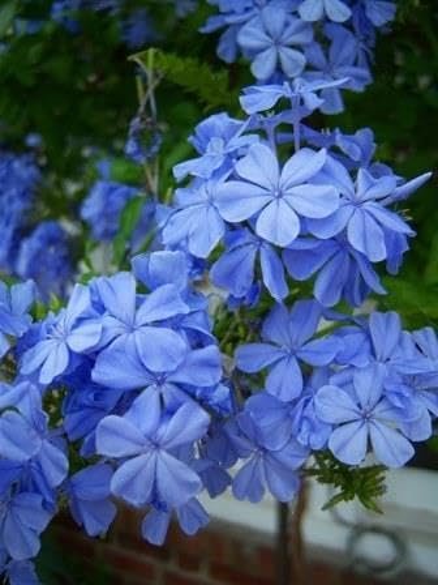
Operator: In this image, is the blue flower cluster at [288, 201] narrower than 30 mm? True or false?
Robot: False
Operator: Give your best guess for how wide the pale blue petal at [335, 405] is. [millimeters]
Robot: 9 mm
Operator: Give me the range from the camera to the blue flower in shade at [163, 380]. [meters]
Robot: 0.417 m
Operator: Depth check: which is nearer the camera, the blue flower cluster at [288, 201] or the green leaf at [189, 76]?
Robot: The blue flower cluster
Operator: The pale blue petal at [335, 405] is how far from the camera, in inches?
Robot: 17.0 in
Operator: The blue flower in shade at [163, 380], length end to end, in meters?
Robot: 0.029 m
